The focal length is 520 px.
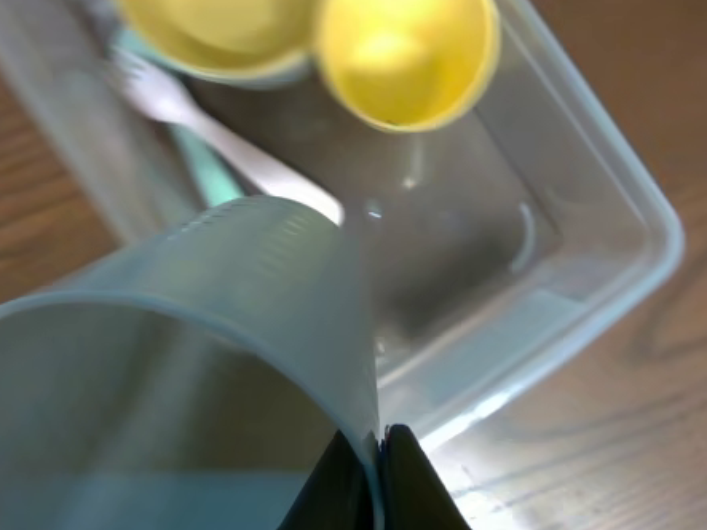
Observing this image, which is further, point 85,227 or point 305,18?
point 85,227

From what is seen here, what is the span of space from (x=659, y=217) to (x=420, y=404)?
0.576ft

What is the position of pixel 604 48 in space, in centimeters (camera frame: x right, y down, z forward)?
(14.4, -12.4, 29.4)

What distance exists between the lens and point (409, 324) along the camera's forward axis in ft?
0.987

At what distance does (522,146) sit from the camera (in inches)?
11.66

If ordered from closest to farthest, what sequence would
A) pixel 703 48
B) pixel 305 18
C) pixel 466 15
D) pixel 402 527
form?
1. pixel 402 527
2. pixel 466 15
3. pixel 305 18
4. pixel 703 48

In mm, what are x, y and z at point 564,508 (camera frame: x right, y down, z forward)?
(124, 144, 301)

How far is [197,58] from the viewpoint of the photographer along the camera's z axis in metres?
0.247

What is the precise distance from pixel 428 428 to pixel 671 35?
0.874ft

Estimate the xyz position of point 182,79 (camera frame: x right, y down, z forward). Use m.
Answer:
(-0.099, -0.108, 0.302)

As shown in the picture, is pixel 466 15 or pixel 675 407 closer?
pixel 466 15

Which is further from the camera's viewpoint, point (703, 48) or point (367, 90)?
point (703, 48)

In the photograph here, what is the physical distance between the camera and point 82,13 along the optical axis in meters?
0.305

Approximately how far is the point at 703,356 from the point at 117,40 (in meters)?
0.388

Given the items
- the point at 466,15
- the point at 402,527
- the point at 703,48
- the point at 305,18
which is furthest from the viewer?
the point at 703,48

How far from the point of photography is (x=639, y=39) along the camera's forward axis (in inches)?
11.52

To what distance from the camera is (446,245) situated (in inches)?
11.77

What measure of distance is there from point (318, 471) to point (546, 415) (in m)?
0.261

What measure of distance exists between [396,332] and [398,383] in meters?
0.030

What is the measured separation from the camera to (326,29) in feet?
0.724

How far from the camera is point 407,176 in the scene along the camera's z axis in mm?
299

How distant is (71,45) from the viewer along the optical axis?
306 mm

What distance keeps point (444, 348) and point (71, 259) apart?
227 mm
